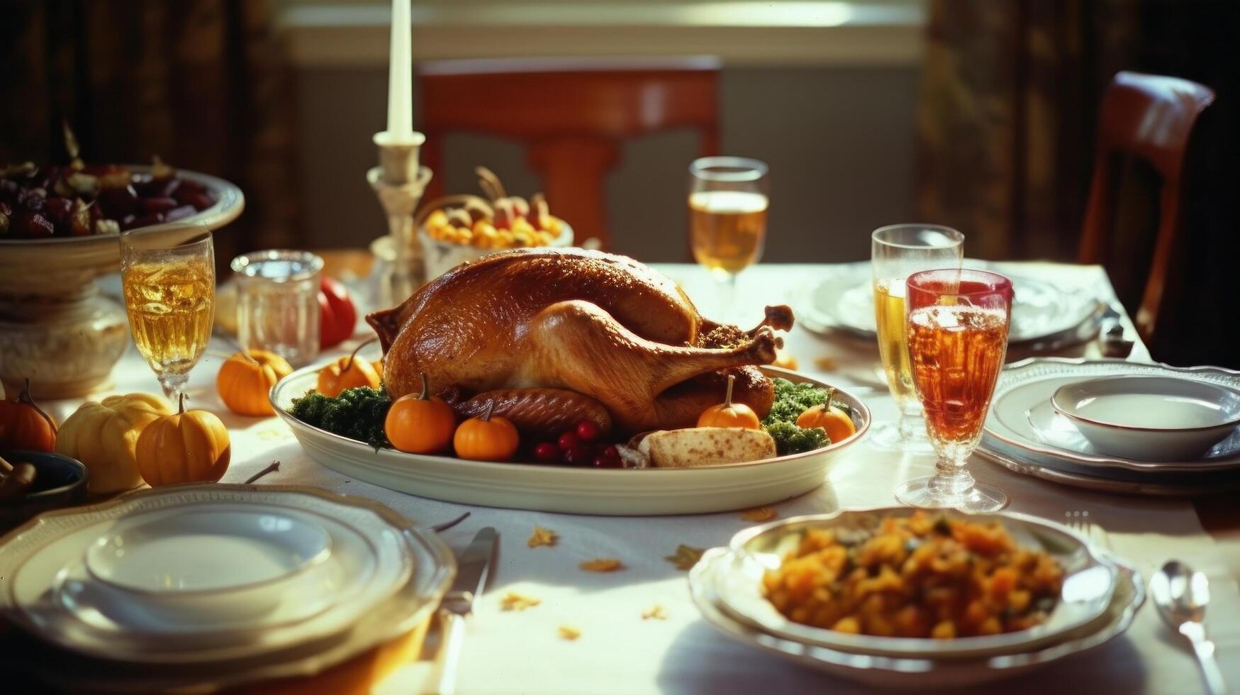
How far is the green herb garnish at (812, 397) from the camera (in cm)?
139.2
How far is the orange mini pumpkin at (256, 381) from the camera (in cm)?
157.5
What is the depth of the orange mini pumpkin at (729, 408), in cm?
131.2
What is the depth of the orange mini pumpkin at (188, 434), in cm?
130.9
